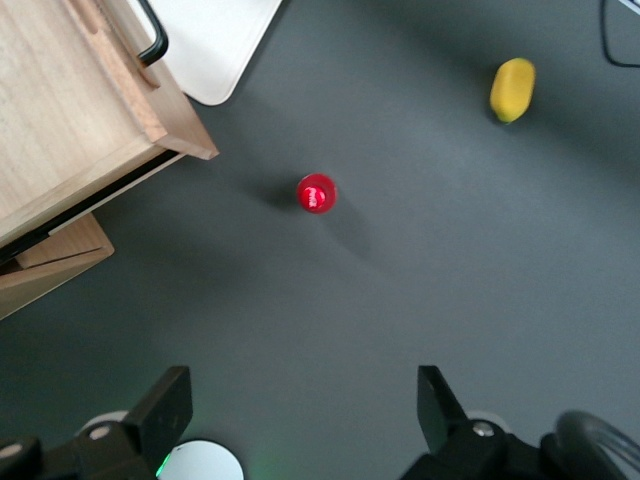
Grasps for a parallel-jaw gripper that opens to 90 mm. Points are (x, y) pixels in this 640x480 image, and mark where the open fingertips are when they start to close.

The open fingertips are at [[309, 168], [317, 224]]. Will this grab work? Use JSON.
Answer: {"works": true}

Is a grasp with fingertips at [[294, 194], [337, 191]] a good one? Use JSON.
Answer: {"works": true}

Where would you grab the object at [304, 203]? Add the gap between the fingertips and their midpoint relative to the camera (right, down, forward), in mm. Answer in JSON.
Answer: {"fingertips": [[284, 190], [347, 195]], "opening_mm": 77, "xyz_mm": [-10, -57, 468]}

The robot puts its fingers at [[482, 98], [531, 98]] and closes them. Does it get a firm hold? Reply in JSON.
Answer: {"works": true}

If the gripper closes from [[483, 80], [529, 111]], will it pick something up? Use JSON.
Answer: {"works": true}

